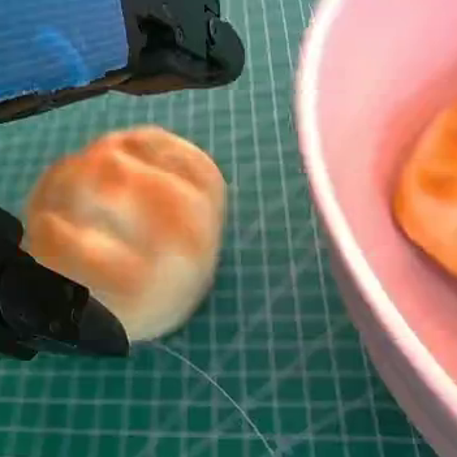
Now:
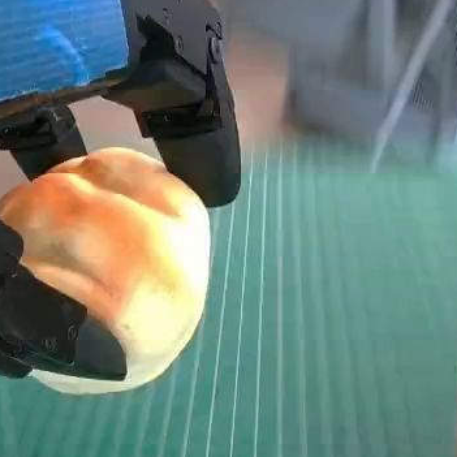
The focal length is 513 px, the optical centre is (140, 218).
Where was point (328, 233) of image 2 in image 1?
[260, 3]
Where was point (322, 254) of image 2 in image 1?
[252, 25]
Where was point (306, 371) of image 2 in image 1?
[232, 139]
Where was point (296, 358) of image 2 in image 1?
[222, 129]
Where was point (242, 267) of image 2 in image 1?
hidden
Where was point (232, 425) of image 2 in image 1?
hidden
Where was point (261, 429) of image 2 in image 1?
hidden
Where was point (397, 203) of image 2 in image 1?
out of view
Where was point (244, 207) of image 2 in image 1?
out of view
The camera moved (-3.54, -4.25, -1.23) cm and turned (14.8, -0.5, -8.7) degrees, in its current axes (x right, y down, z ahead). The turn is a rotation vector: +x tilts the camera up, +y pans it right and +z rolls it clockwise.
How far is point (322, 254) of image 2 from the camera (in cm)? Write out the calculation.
In image 1: (252, 25)
Lens distortion: small
With the camera's turn undone = (252, 25) rotated by (-14.8, 0.5, 8.7) degrees = (267, 183)
Disparity in y = 183 - 254 = -71 px
Pixels from centre = 183 - 218 = -35 px
Depth = (focal length × move down - pixels from centre × move ahead) / disparity = (513 × (-4.25) - (-35) × (-1.23)) / (-71) = (-2180.25 - 43.05) / (-71) = -2223.3 / (-71) = 31.3 cm
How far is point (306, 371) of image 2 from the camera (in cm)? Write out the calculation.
In image 1: (232, 139)
Lens distortion: small
With the camera's turn undone = (232, 139) rotated by (-14.8, 0.5, 8.7) degrees = (237, 287)
Disparity in y = 287 - 371 = -84 px
Pixels from centre = 287 - 218 = 69 px
Depth = (focal length × move down - pixels from centre × move ahead) / disparity = (513 × (-4.25) - 69 × (-1.23)) / (-84) = (-2180.25 - (-84.87)) / (-84) = -2095.38 / (-84) = 24.9 cm
